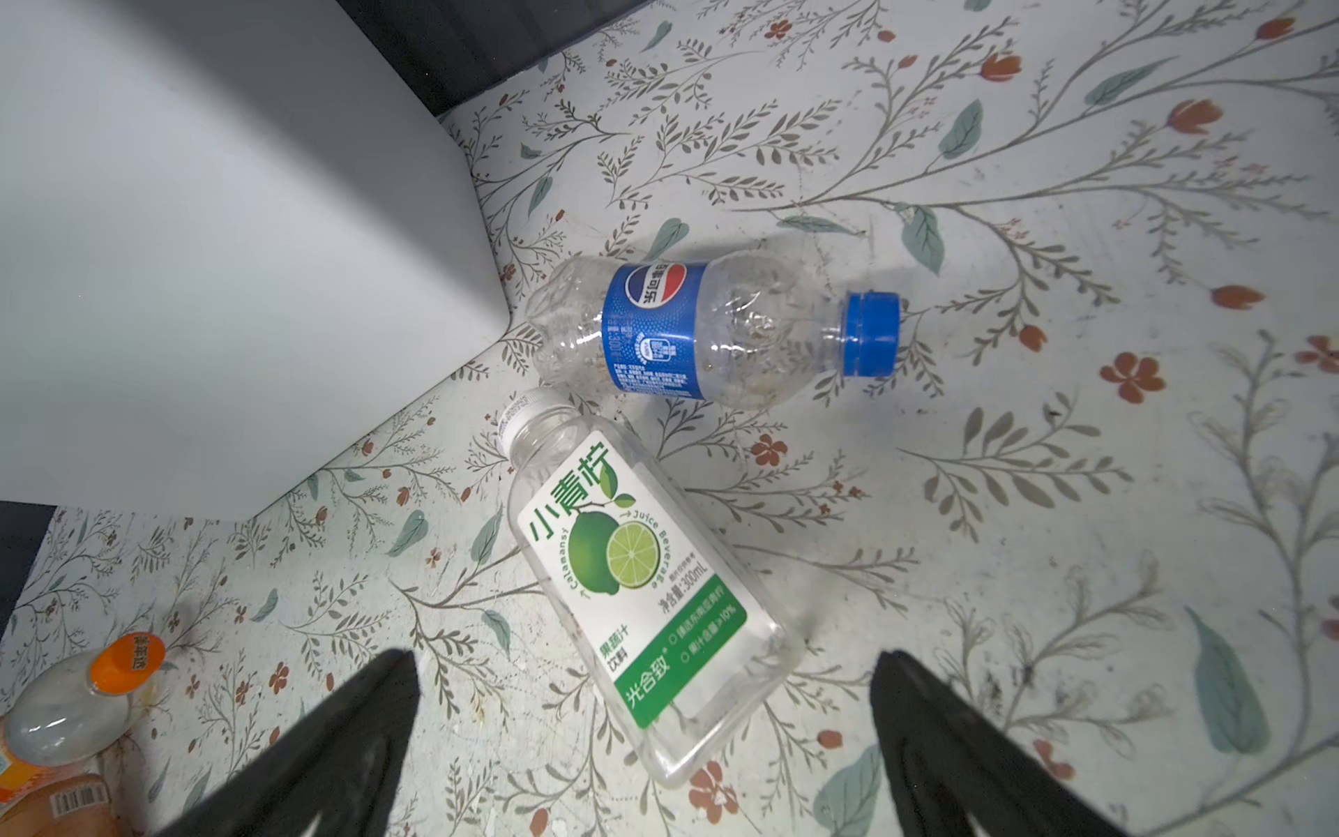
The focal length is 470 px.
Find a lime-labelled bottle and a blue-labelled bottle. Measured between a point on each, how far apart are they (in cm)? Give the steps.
Lime-labelled bottle: at (685, 640), depth ≈ 15.8 cm
Blue-labelled bottle: at (727, 329), depth ≈ 17.6 cm
Gap in the image plane ≈ 10.3 cm
Depth gap = 17.6 - 15.8 = 1.8 cm
Distance = √(gap in the image plane² + depth gap²) = √(10.3² + 1.8²) = 10.5 cm
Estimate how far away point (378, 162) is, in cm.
23.8
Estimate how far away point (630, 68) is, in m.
0.335
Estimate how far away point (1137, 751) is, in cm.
13.7
